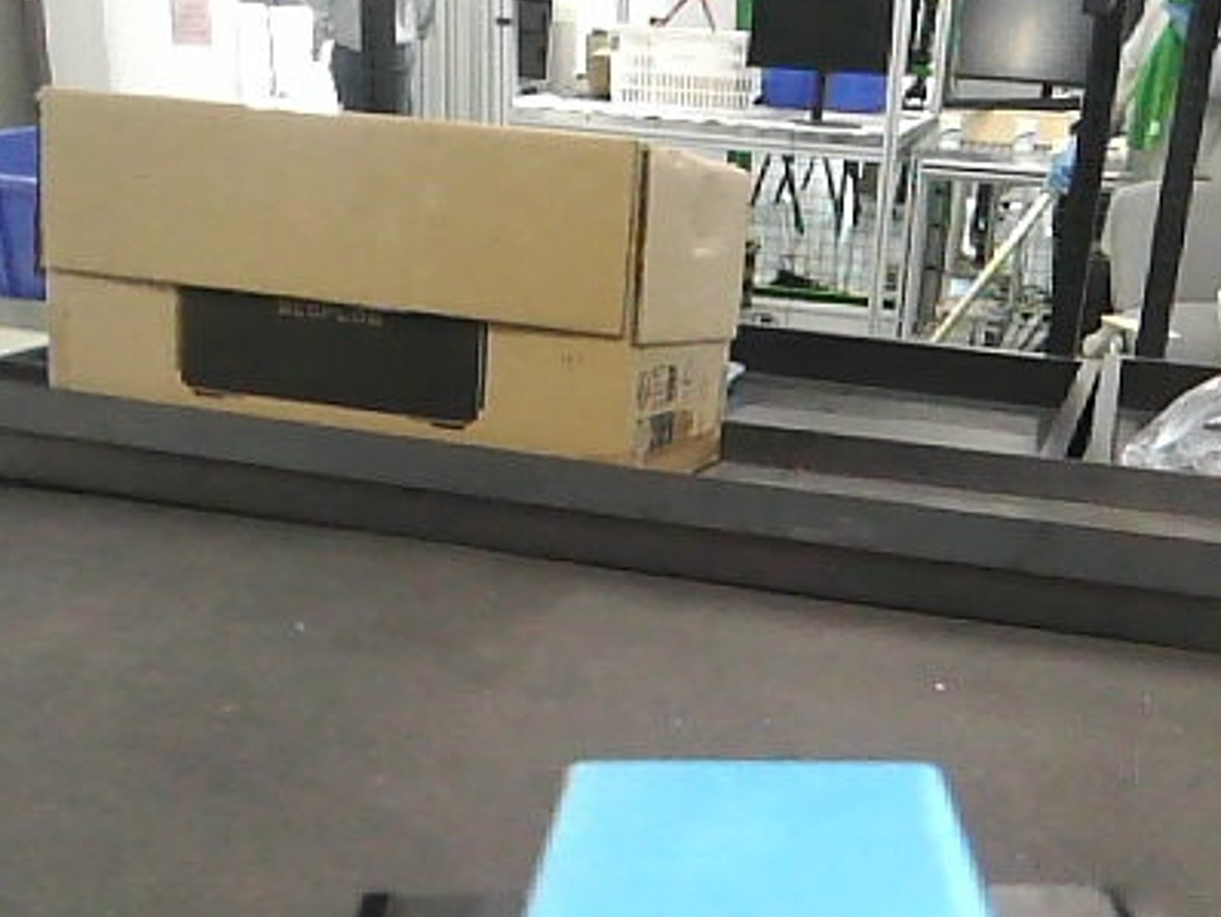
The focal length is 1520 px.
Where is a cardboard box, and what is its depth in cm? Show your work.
Pixel: (523, 289)
Edge pixels: (48, 243), (735, 312)
Span in pixels = √((735 - 48)² + (312 - 243)²) = 690 px
Physical span ≈ 49.8 cm
Distance from the camera = focal length × physical span / span in pixels = 1520 × 49.8 / 690 = 109.7 cm
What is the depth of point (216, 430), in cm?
108.5
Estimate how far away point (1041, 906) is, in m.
0.11
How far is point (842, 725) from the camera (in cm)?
84.7
